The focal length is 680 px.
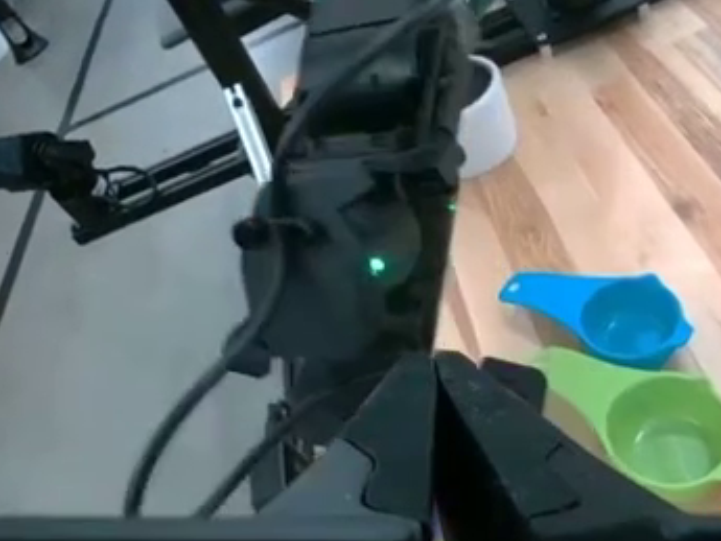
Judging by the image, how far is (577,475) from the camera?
0.216 ft

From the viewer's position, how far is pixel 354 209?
28.1cm

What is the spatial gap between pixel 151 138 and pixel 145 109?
0.980 ft

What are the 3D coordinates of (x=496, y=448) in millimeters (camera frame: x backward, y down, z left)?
(-72, 19, -14)

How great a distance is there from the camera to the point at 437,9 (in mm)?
311

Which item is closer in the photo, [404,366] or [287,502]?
[287,502]

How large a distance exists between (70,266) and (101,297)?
0.31 m

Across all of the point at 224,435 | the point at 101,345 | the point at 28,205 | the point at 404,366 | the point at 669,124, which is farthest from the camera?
the point at 28,205

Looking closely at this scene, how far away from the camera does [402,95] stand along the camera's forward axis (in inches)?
12.12

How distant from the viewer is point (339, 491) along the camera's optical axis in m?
0.06

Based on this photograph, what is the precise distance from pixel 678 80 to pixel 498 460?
2.146 feet

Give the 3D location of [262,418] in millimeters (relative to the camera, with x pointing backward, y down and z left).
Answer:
(-1690, 369, 244)

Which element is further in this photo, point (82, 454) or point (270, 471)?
point (82, 454)

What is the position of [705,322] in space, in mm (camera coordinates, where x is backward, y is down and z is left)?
(-459, 36, -236)

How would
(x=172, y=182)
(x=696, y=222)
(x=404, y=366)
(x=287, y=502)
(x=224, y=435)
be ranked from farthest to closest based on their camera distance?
1. (x=224, y=435)
2. (x=172, y=182)
3. (x=696, y=222)
4. (x=404, y=366)
5. (x=287, y=502)

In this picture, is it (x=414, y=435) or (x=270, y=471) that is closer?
(x=414, y=435)

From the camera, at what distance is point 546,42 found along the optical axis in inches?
28.68

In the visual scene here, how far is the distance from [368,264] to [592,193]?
0.36 meters

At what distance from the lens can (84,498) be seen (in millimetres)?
1739

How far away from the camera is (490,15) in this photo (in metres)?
0.80

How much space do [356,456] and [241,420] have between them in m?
1.71

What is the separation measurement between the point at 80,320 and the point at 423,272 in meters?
2.16

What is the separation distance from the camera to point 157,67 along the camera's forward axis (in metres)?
3.38
